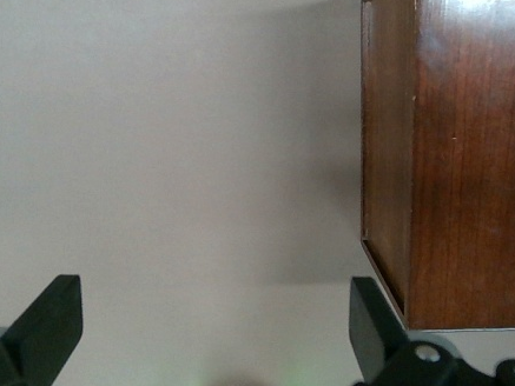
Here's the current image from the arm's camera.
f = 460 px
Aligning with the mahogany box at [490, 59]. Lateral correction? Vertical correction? 0.224 m to the right, 0.102 m up
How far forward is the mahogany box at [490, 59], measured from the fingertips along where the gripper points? 0.240 m
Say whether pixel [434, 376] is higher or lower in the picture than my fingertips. lower
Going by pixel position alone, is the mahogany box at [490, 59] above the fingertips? yes
